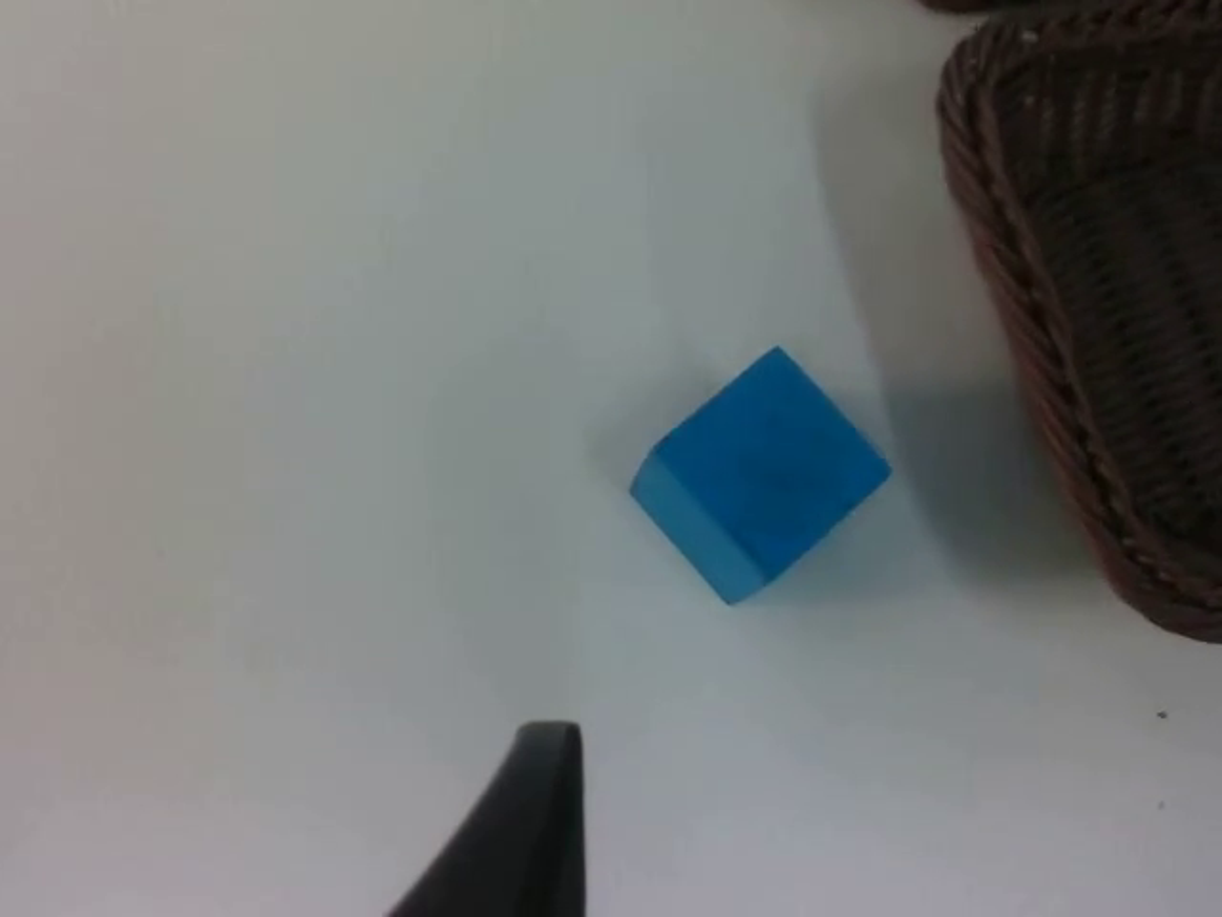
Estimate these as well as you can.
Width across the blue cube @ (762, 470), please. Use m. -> around 0.063 m
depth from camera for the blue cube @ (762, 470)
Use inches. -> around 12.5 in
